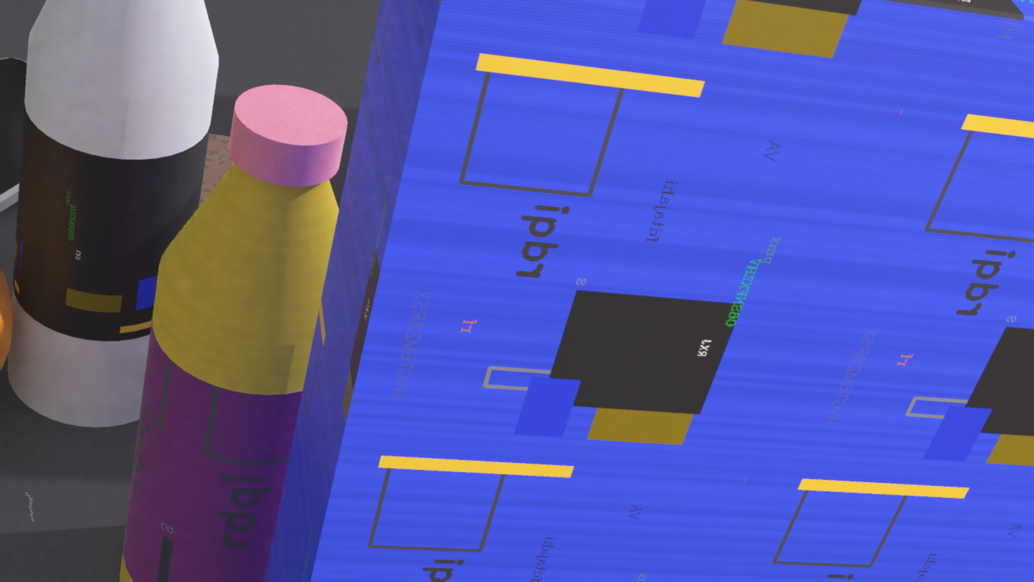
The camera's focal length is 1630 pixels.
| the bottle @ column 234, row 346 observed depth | 44.2 cm |
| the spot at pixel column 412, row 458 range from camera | 35.7 cm |
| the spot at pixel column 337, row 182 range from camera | 74.6 cm |
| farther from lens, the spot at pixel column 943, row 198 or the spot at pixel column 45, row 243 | The spot at pixel column 45, row 243 |
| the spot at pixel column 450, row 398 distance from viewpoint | 34.8 cm |
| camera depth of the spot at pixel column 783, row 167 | 32.5 cm |
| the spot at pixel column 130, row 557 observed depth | 50.9 cm |
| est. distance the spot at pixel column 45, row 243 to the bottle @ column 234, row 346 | 13.0 cm |
